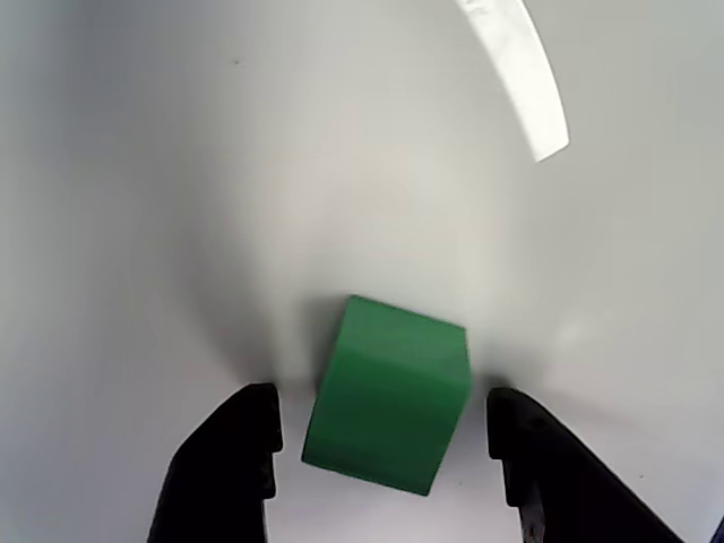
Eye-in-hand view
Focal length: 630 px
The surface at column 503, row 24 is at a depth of 9.5 centimetres.
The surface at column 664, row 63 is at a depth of 9.5 centimetres.
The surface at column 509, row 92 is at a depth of 9.8 centimetres.
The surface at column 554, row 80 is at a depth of 9.7 centimetres.
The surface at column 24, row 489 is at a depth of 12.4 centimetres.
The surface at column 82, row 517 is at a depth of 12.6 centimetres.
